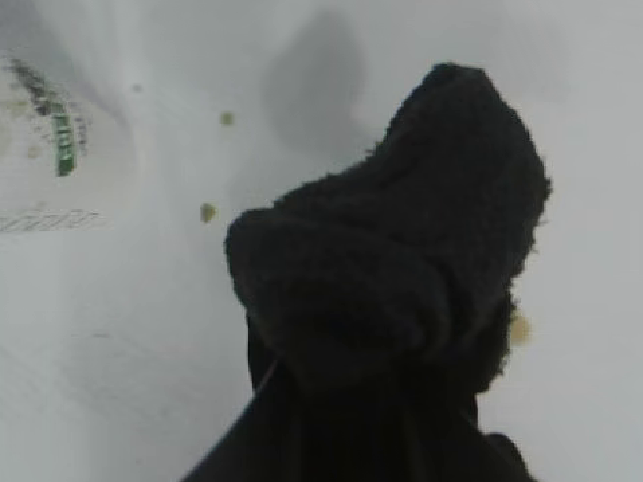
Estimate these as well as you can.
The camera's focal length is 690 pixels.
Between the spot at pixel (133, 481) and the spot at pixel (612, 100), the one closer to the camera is the spot at pixel (612, 100).
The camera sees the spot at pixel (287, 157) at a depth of 0.27 metres.
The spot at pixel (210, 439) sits 0.28 metres from the camera.
